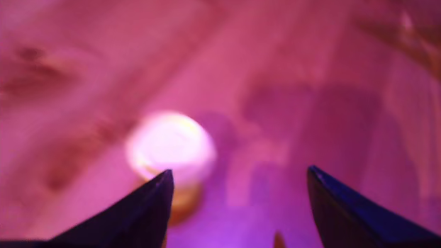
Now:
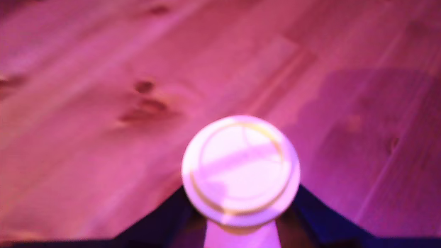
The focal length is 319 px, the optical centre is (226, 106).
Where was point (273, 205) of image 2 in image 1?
moved
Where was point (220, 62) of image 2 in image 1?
[123, 24]
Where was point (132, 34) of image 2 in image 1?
[19, 5]
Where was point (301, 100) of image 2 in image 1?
[214, 52]
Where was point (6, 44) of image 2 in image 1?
out of view
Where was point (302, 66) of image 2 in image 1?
[213, 22]
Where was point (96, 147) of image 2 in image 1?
out of view
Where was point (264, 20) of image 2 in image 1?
out of view
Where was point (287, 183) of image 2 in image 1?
moved
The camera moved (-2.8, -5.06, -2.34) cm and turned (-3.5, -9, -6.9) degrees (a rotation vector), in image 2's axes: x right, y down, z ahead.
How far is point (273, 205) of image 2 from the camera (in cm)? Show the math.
Match in image 1: it moved, so can't triangulate
Estimated depth ~ 8.6 cm
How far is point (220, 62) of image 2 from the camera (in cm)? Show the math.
Match in image 1: (123, 24)
Lens distortion: small
Corrected for the turn = (123, 24) rotated by (3.5, 9, 6.9) degrees = (186, -3)
Shift in y = -3 - 62 = -65 px
Pixels from centre = -3 - 106 = -109 px
Depth = (focal length * move down - pixels from centre * move ahead) / shift = (319 * (-5.06) - (-109) * (-2.34)) / (-65) = (-1614.14 - 255.06) / (-65) = -1869.2 / (-65) = 28.8 cm
